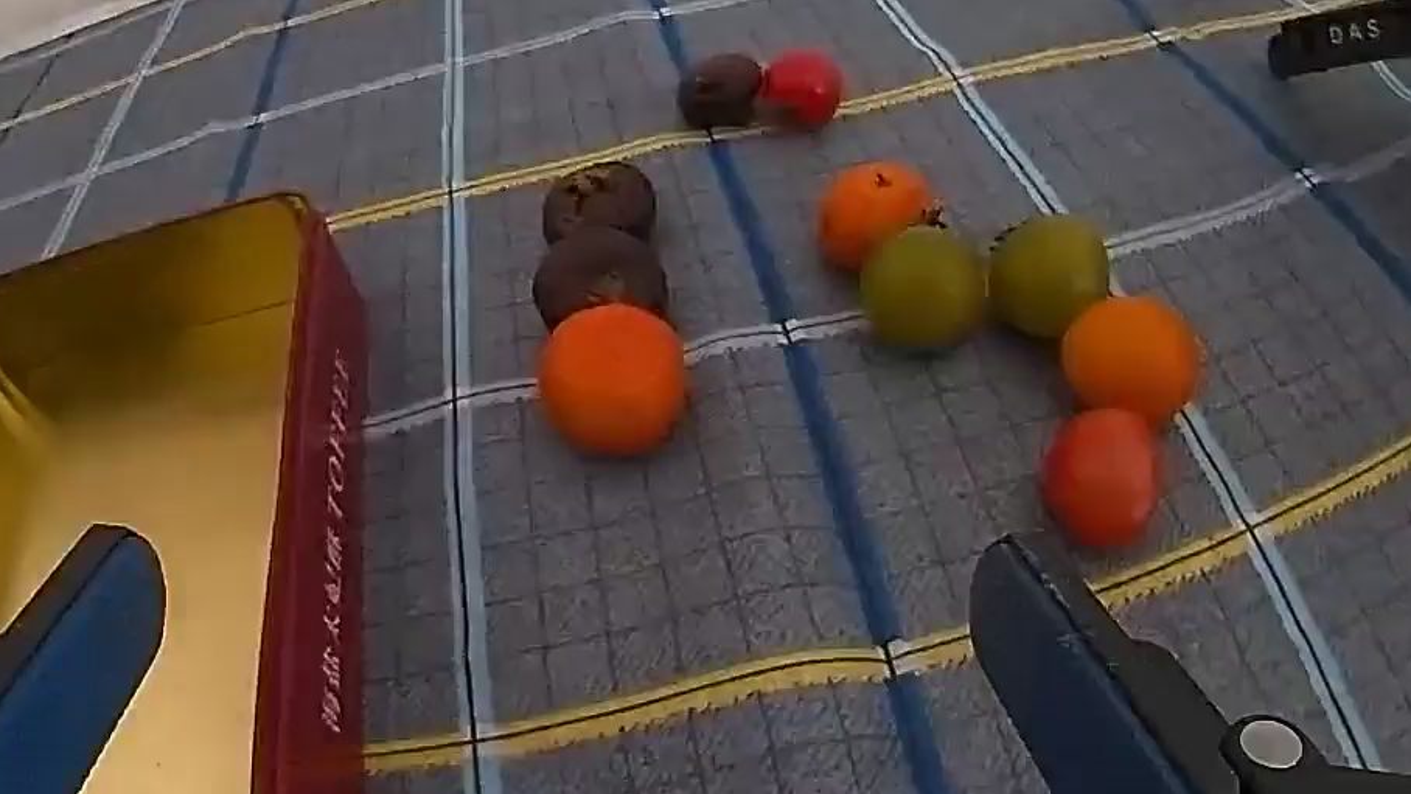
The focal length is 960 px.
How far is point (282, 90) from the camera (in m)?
0.479
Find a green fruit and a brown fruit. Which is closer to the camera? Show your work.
Green fruit: pixel (926, 278), depth ≈ 24.7 cm
Brown fruit: pixel (599, 264), depth ≈ 28.5 cm
Comparison: 24.7 < 28.5
Closer to the camera: green fruit
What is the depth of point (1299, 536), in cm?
18.4
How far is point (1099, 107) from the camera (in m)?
0.328
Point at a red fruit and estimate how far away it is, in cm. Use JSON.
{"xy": [1099, 468], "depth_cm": 19.6}
